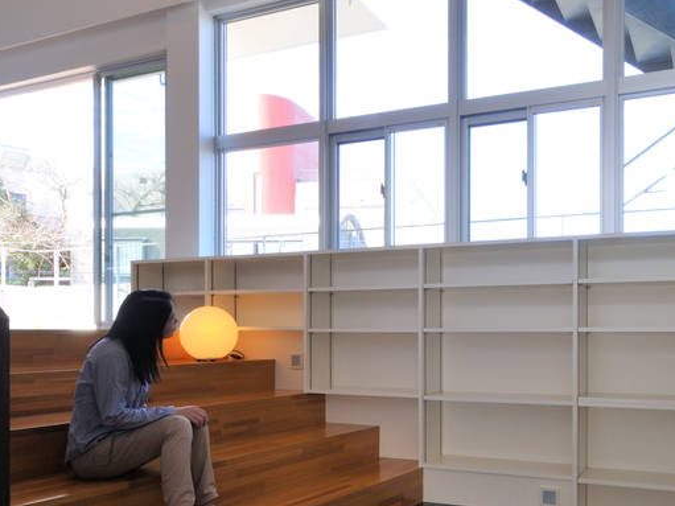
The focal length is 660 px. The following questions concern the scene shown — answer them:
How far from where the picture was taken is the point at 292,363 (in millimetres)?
4722

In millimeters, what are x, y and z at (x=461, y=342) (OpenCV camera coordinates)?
(774, 557, 3999)

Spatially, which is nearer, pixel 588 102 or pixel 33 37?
pixel 588 102

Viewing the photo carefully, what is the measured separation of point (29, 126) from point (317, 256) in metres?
3.77

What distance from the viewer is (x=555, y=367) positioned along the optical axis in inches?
143

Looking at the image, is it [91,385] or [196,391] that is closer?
[91,385]

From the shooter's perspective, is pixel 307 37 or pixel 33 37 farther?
pixel 33 37

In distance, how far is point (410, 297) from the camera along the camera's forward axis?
4234mm

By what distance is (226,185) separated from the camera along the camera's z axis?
556cm

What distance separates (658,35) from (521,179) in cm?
118

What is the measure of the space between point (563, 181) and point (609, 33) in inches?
36.4

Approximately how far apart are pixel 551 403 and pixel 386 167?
6.99ft

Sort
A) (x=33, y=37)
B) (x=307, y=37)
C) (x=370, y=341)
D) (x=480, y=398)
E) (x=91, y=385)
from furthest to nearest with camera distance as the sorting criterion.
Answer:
(x=33, y=37)
(x=307, y=37)
(x=370, y=341)
(x=480, y=398)
(x=91, y=385)

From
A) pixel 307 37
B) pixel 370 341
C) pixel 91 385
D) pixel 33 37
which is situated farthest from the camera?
pixel 33 37

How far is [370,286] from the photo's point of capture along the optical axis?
4.25 meters

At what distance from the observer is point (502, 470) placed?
3478mm

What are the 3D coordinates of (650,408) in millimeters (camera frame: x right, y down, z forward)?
(1576, 788, 3088)

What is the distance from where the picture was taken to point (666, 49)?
368 cm

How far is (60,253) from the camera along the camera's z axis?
21.7ft

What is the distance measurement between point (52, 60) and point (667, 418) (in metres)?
5.91

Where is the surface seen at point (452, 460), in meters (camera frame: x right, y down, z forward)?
(0.69, 1.24, 3.83)

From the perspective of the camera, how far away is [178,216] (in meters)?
5.57

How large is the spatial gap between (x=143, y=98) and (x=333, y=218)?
7.23 ft
